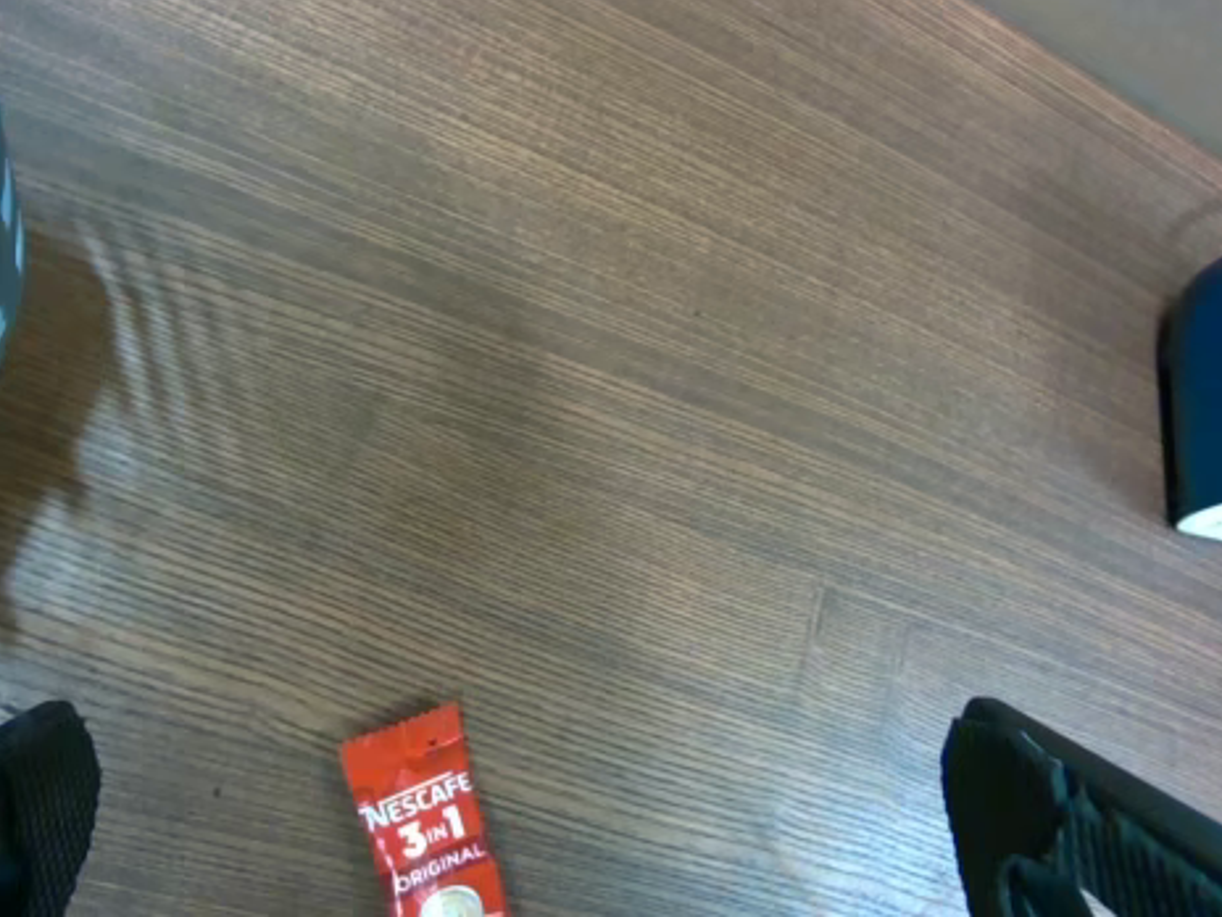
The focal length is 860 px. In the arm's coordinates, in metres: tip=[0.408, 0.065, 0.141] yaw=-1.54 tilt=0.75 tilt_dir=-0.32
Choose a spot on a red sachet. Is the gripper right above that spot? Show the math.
Red sachet: at (406, 760)
Spot straight below the gripper: (351, 689)
Gap right in the image ≈ 0.015 m
Gap up in the image ≈ -0.018 m
Image right, in the arm's axes = (cos(yaw), sin(yaw)) = (cos(-1.54), sin(-1.54)) = (0.031, -1.000)
Image up, in the arm's axes = (-sin(yaw), cos(yaw)) = (1.000, 0.031)
Move = gap right × image right + gap up × image up = 0.015 × (0.031, -1.000) + (-0.018) × (1.000, 0.031) = (-0.018, -0.016) m
Goal = tip + move = (0.408, 0.065) + (-0.018, -0.016) = (0.390, 0.049) m
Distance to move = √((-0.018)² + (-0.016)²) = 0.024 m
Lined up (within 0.02 m)? 0.024 ≥ 0.02, so no
